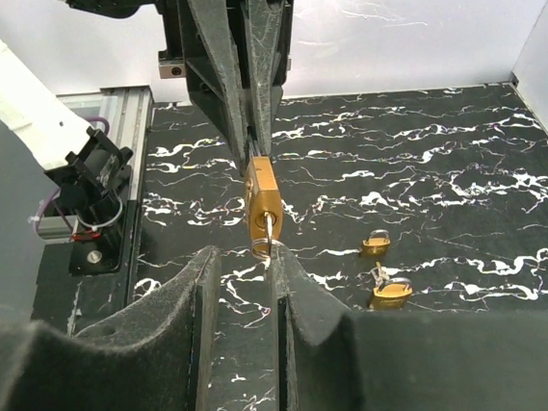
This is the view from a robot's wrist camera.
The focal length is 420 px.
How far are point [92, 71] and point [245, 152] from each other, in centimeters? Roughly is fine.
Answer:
around 70 centimeters
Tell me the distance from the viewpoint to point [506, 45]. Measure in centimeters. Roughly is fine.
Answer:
around 82 centimeters
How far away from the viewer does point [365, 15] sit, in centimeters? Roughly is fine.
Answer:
around 74 centimeters
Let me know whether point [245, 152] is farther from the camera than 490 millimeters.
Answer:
no
